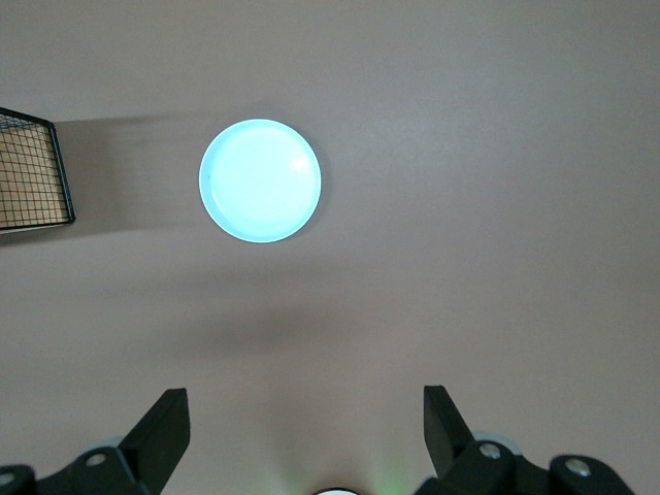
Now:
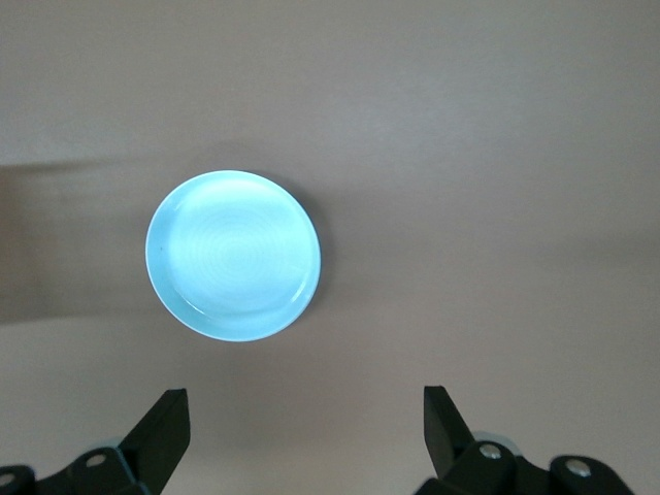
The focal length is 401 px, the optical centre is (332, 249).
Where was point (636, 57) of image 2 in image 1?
[532, 43]
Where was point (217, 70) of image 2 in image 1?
[252, 52]
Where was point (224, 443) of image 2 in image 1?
[249, 329]
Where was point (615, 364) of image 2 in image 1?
[536, 262]
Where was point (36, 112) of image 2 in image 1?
[127, 81]
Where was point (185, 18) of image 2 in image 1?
[232, 17]
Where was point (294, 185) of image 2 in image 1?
[304, 130]
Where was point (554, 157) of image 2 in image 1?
[483, 110]
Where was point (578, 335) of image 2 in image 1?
[508, 240]
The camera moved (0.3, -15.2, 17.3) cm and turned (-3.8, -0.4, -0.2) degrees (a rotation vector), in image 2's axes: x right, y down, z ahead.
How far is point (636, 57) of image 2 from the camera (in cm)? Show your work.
In image 1: (532, 43)
Lens distortion: small
Without the rotation = (532, 43) rotated by (3.8, 0.4, 0.2) degrees = (544, 8)
Shift in x = 544 - 636 = -92 px
Pixels from centre = 544 - 332 = 212 px
Depth = (focal length * move right - pixels from centre * move ahead) / shift = (401 * 0.3 - 212 * 17.3) / (-92) = (120.3 - 3667.6) / (-92) = -3547.3 / (-92) = 38.6 cm
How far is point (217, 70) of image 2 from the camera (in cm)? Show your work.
In image 1: (252, 52)
Lens distortion: small
Without the rotation = (252, 52) rotated by (3.8, 0.4, 0.2) degrees = (253, 18)
Shift in y = 18 - 70 = -52 px
Pixels from centre = 18 - 249 = -231 px
Depth = (focal length * move down - pixels from centre * move ahead) / shift = (401 * (-15.2) - (-231) * 17.3) / (-52) = (-6095.2 - (-3996.3)) / (-52) = -2098.9 / (-52) = 40.4 cm
